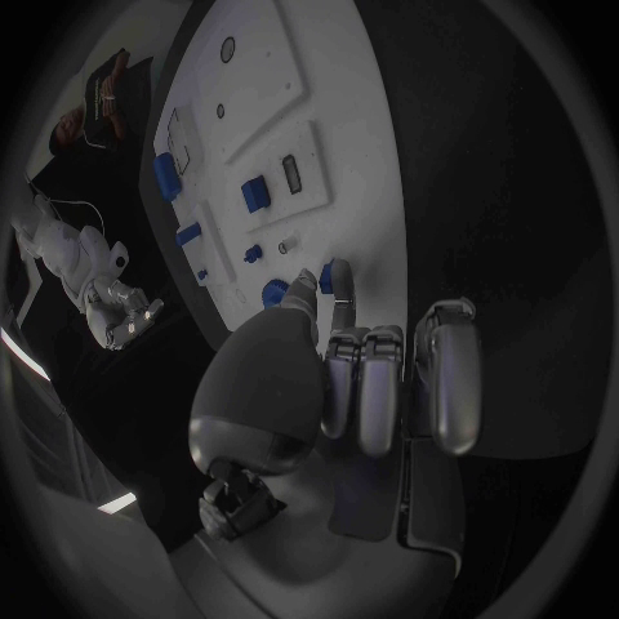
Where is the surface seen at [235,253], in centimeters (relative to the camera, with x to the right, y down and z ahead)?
(-10.9, -6.5, 23.0)

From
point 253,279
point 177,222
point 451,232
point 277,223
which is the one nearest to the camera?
point 451,232

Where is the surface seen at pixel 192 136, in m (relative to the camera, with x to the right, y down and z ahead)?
(-0.149, -0.174, 0.147)

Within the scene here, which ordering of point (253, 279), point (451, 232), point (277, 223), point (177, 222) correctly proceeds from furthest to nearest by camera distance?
point (177, 222)
point (253, 279)
point (277, 223)
point (451, 232)

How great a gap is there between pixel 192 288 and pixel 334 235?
1.511 ft

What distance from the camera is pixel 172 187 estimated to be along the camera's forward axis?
0.670ft

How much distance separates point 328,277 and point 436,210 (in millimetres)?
89

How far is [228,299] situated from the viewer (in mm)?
317

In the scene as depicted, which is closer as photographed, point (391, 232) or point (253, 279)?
point (391, 232)

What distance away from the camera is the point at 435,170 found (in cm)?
8.2

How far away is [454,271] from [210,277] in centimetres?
33.5

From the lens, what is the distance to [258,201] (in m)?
0.135

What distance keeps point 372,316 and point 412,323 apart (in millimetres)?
38

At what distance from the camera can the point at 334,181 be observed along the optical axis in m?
0.116

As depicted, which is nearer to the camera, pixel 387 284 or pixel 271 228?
pixel 387 284

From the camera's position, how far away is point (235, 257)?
9.27 inches

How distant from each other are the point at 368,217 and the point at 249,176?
0.112 meters

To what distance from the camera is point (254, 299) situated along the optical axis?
263 millimetres

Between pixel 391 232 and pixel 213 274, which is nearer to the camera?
pixel 391 232

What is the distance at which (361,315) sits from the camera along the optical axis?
0.544ft

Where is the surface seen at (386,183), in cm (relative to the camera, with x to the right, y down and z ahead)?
(4.8, -6.7, 9.9)

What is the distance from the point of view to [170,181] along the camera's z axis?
19.9cm

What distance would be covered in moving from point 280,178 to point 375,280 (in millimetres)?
103
